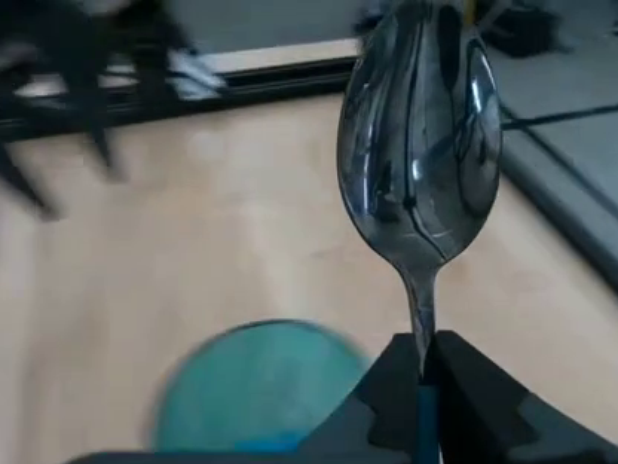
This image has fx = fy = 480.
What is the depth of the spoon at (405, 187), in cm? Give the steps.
True size ≈ 3.5 cm
Edges: (340, 187), (496, 187)
Apparent size = 496 - 340 = 156 px
Distance = focal length × true size / apparent size = 480 × 3.5 / 156 = 10.8 cm
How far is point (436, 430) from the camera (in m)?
0.089
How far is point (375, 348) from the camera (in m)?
0.390
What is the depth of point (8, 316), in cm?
39.5
